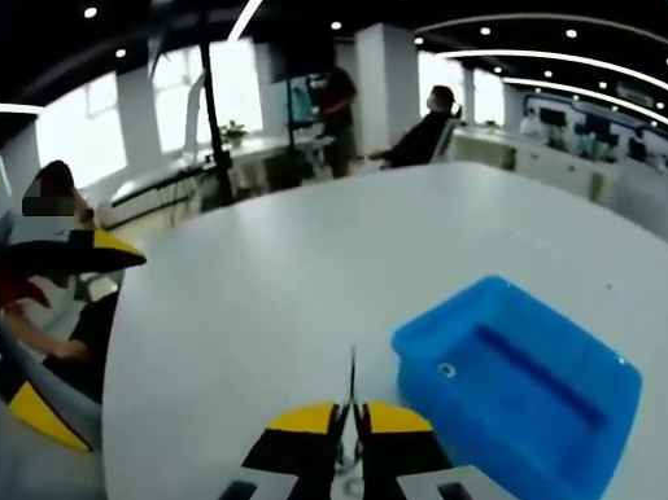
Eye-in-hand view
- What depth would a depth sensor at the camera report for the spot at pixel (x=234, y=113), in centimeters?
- 362.4 cm.
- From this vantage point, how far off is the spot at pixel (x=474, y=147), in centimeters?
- 296.3 cm.
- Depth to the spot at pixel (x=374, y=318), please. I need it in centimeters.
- 25.9 cm.
